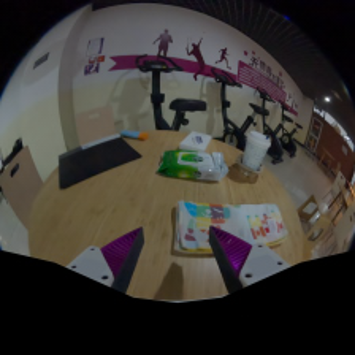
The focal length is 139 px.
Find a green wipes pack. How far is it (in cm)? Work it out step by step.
Position in the image: (190, 165)
Edges: (161, 162), (227, 168)
Apparent size = √((227 - 161)² + (168 - 162)²) = 66 px
Real size ≈ 21.0 cm
Depth = focal length · real size / apparent size = 139 · 21.0 / 66 = 44.2 cm
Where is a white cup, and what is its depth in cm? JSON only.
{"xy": [255, 149], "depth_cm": 39.7}
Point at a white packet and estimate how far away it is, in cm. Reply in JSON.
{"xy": [197, 141], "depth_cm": 59.0}
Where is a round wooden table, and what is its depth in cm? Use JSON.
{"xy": [111, 214], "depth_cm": 28.8}
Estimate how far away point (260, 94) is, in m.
2.162
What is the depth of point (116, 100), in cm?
154.5
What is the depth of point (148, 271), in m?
0.200
